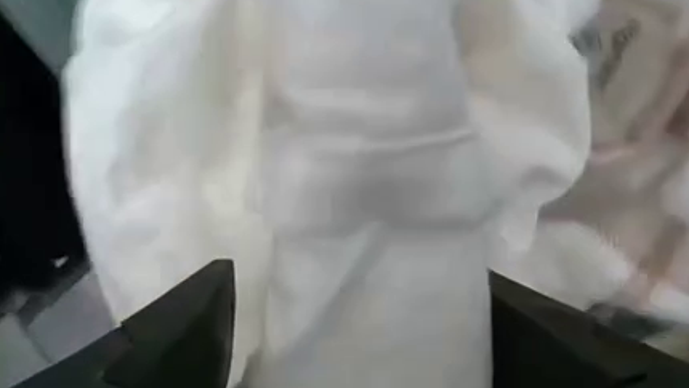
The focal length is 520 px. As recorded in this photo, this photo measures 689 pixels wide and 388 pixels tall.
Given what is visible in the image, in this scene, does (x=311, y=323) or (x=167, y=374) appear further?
(x=311, y=323)

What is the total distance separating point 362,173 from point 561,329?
43 mm

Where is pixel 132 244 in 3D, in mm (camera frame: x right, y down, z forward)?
(-49, 11, 115)

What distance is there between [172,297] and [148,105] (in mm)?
52

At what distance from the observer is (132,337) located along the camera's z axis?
0.226ft

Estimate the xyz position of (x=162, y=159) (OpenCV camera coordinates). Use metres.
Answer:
(-0.042, -0.008, 0.117)

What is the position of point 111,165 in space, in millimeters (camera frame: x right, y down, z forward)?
(-54, -6, 116)

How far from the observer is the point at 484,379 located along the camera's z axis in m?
0.091

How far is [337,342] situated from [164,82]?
0.223ft

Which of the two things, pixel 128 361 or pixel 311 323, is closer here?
pixel 128 361

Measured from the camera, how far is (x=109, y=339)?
6.9cm

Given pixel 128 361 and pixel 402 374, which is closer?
pixel 128 361

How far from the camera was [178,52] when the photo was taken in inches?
4.53

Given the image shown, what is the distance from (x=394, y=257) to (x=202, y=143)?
5.2cm

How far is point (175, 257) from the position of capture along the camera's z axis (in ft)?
0.374

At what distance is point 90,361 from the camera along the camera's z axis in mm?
62

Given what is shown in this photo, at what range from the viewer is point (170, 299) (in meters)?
0.083

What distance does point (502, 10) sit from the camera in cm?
13.0

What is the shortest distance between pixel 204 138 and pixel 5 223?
0.627 m

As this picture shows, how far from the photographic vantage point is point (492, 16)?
0.130 meters

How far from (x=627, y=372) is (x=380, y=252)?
0.142 ft
